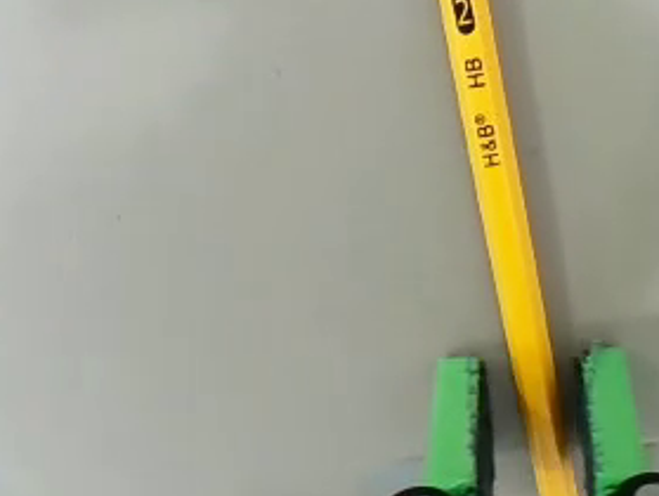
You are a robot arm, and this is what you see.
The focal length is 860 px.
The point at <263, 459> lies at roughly 179 mm from the camera.
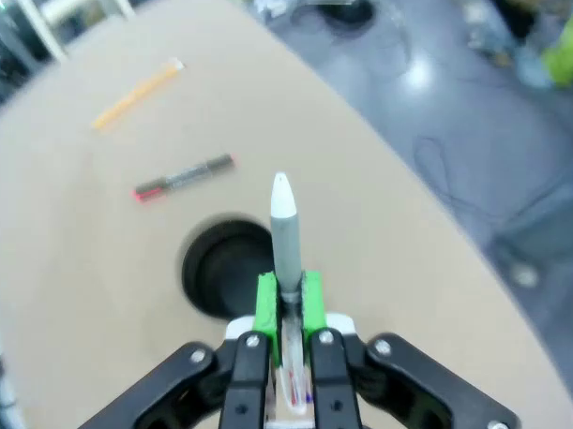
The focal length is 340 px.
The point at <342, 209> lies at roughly 367 mm from the camera.
